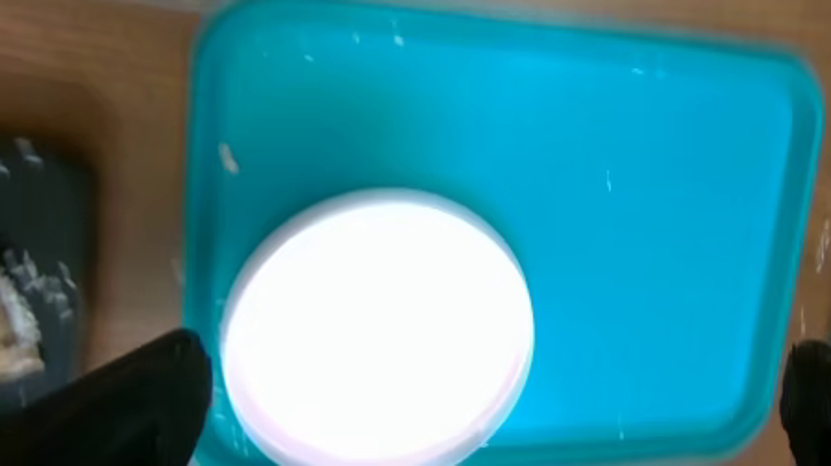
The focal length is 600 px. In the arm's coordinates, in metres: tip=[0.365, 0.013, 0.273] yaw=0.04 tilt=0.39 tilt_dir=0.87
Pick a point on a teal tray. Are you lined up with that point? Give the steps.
Teal tray: pixel (620, 139)
Spot straight below the gripper: (372, 129)
Offset right in the image ~ 0.164 m
Offset up in the image ~ -0.012 m
Image right, in the arm's axes = (cos(yaw), sin(yaw)) = (cos(0.04), sin(0.04)) = (0.999, 0.040)
Image up, in the arm's axes = (-sin(yaw), cos(yaw)) = (-0.040, 0.999)
Move = offset right * image right + offset up * image up = 0.164 * (0.999, 0.040) + (-0.012) * (-0.040, 0.999) = (0.164, -0.005) m
New position = tip + move = (0.365, 0.013) + (0.164, -0.005) = (0.529, 0.008) m
Length of the move = sqrt(0.164**2 + (-0.005)**2) = 0.164 m
Lined up (within 0.02 m)? 0.164 >= 0.02, so no
